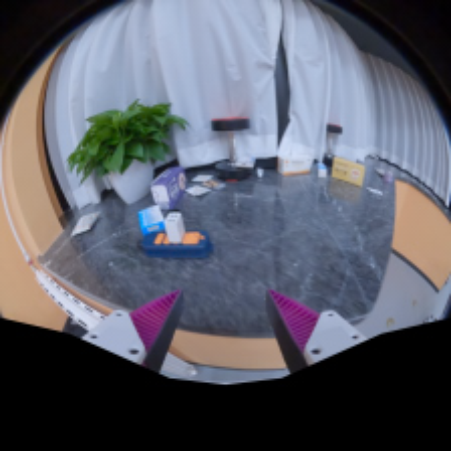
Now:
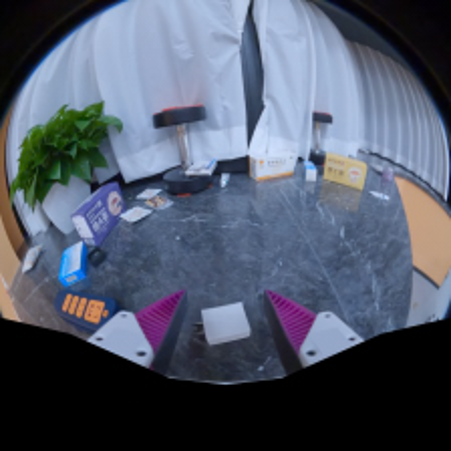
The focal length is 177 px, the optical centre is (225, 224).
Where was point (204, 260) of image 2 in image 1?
[255, 216]
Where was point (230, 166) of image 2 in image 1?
[264, 162]
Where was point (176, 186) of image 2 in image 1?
[225, 174]
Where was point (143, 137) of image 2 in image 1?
[200, 135]
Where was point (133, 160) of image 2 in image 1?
[191, 151]
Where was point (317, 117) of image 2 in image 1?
[330, 128]
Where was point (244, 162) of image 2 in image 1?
[274, 160]
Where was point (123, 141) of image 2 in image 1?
[184, 137]
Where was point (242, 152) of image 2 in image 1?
[273, 153]
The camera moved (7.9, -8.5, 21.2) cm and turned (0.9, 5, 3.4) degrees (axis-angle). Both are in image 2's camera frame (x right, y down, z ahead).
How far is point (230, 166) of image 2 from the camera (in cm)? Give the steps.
In image 1: (264, 162)
Lens distortion: too large to triangulate
Estimated depth ≈ 61.4 cm
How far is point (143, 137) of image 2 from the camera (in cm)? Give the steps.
In image 1: (200, 135)
Lens distortion: too large to triangulate
Estimated depth ≈ 50.3 cm
